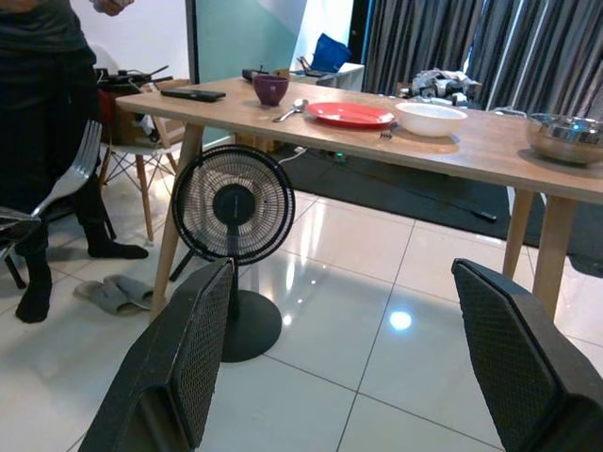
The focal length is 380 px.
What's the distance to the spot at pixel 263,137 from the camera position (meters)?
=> 0.807
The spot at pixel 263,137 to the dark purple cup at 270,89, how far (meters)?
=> 0.186
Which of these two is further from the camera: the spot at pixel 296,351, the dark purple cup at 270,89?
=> spot at pixel 296,351
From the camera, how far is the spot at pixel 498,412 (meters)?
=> 0.083
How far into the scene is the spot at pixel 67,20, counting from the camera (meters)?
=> 0.999
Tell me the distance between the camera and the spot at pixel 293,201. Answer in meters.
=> 1.020
